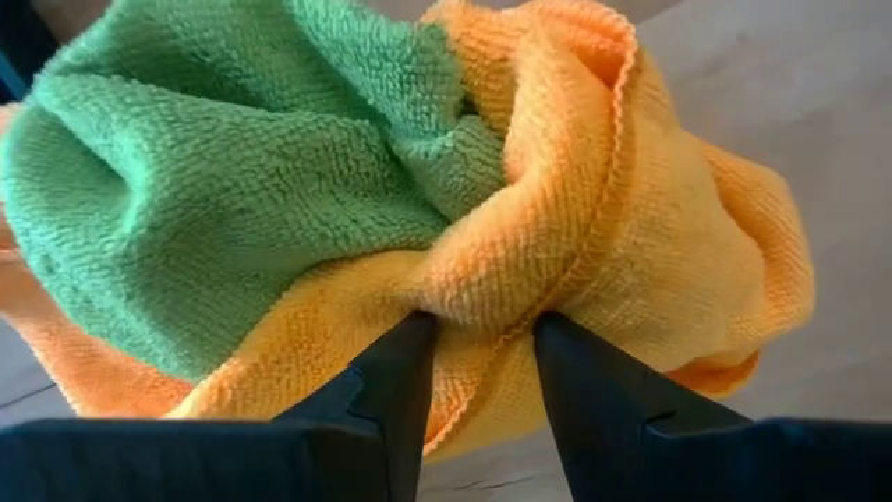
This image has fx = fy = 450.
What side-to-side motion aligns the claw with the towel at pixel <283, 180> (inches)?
Left 1.7 inches
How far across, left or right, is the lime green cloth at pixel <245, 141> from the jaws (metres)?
Left 0.048 metres
